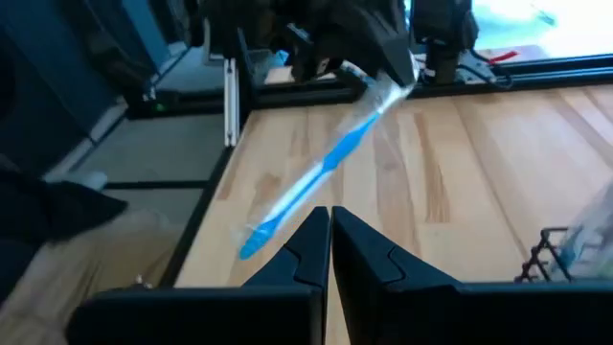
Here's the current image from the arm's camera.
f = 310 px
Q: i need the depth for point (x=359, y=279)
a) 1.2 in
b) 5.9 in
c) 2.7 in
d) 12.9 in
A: c
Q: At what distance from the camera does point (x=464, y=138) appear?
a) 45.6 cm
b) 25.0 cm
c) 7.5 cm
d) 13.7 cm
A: a
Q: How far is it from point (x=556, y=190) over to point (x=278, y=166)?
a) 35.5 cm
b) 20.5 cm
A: a
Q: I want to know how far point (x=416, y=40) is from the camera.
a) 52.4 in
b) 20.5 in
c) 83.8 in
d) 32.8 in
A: b
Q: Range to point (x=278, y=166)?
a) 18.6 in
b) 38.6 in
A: a
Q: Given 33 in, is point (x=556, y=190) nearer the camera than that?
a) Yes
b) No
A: a
